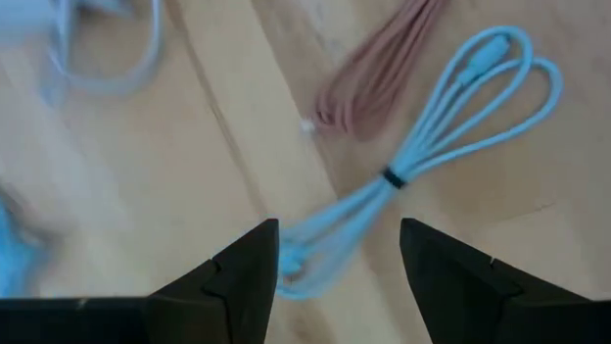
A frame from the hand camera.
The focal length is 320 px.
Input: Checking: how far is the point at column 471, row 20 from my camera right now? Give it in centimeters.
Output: 13.5cm
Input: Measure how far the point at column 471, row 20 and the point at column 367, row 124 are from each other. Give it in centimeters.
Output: 6.2cm
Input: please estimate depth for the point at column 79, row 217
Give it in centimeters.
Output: 22.3cm
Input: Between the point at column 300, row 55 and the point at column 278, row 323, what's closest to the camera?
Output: The point at column 300, row 55
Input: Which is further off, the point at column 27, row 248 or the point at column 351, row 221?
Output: The point at column 27, row 248
